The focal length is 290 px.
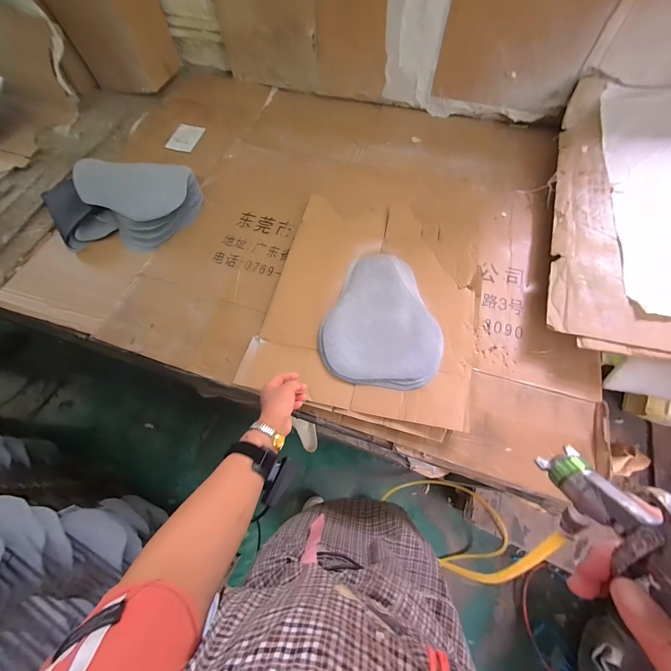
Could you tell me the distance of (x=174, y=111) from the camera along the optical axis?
1.103 meters

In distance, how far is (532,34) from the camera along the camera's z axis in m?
0.824

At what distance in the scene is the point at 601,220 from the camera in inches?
27.59

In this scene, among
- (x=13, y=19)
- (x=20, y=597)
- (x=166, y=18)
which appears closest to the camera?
(x=20, y=597)

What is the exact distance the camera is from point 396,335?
2.170 ft

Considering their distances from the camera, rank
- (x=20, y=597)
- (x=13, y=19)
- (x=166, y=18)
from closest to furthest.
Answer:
(x=20, y=597)
(x=13, y=19)
(x=166, y=18)

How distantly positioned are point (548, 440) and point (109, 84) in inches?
69.46

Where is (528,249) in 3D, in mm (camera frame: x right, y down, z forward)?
(507, -225, 763)

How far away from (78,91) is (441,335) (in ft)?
5.094

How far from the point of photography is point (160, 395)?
137.9 centimetres

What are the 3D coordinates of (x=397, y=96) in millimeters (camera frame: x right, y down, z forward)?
(227, -877, 1069)

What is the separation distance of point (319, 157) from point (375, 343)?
2.343ft

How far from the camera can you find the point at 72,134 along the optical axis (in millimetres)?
1030

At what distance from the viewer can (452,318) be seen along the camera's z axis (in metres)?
0.687

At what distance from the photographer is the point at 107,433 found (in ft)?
4.249

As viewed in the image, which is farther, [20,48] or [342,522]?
[20,48]

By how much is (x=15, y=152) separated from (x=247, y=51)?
89.7cm

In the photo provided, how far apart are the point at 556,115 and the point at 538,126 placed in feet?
0.187

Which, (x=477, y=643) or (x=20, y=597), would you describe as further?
(x=477, y=643)

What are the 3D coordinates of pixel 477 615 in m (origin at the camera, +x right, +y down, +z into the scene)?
(0.501, 0.991, 1.030)

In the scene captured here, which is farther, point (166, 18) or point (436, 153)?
point (166, 18)

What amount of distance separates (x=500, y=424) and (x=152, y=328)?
836 mm

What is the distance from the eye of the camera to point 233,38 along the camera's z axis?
1076 millimetres
